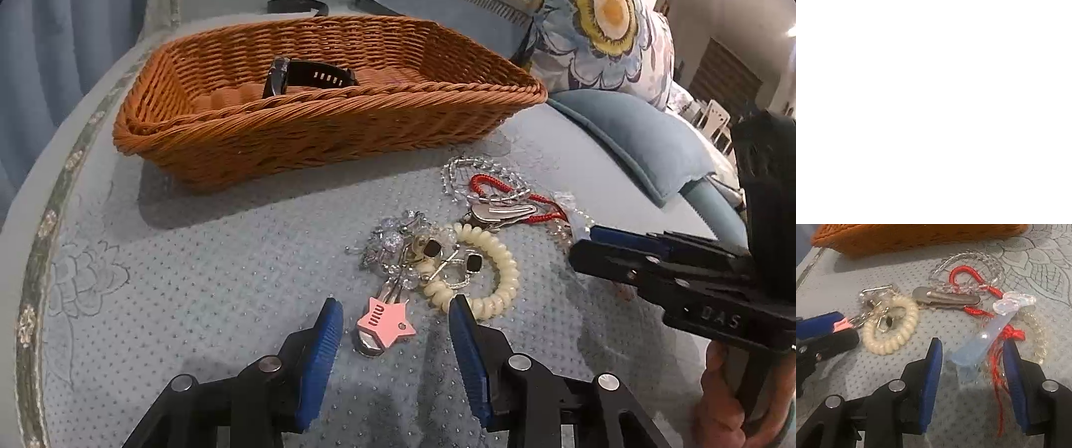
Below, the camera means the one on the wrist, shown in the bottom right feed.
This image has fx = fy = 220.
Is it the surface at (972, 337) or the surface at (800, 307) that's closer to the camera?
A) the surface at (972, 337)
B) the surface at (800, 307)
A
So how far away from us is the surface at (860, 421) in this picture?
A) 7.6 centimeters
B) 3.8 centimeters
A
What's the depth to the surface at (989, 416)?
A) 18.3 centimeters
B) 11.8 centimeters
B
